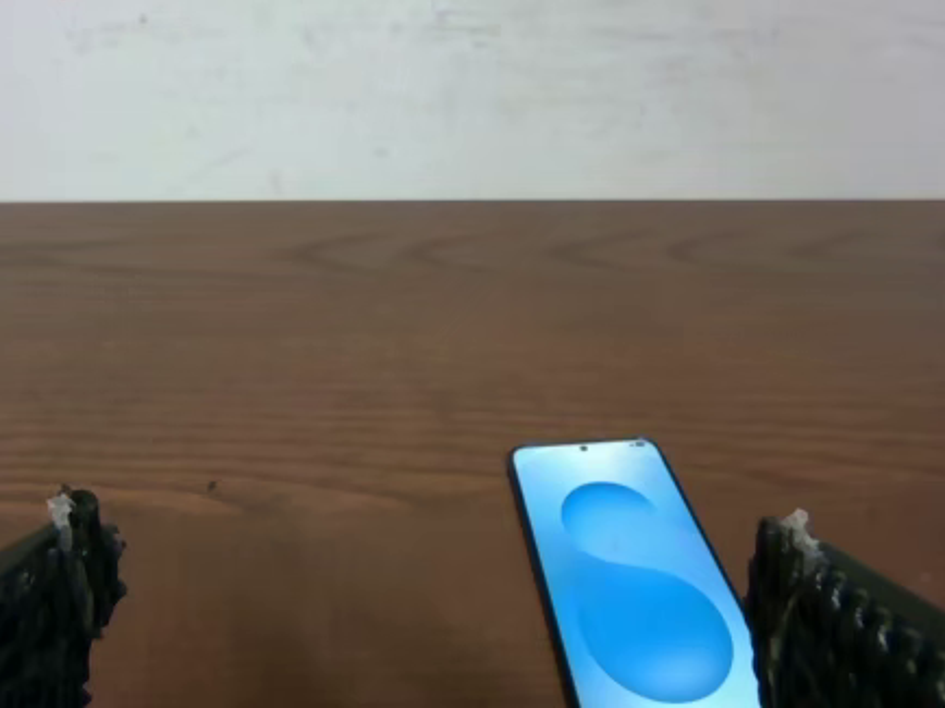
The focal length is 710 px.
need the TCP aimed at the phone, camera frame up or down?
Answer:
down
Going 190mm along the direction the fingers point: short of the phone still?
Answer:
no
Estimate the left/right move needed to align the gripper with the phone. In mm, please. Roughly is fine.
Answer:
right by 78mm
